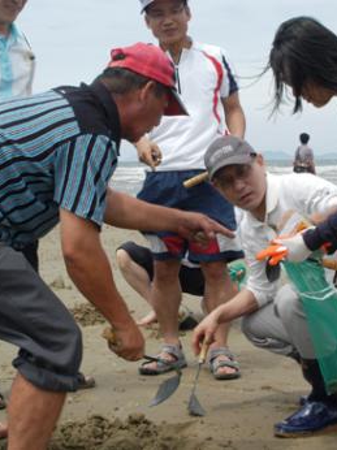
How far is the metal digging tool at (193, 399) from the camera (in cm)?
406.2
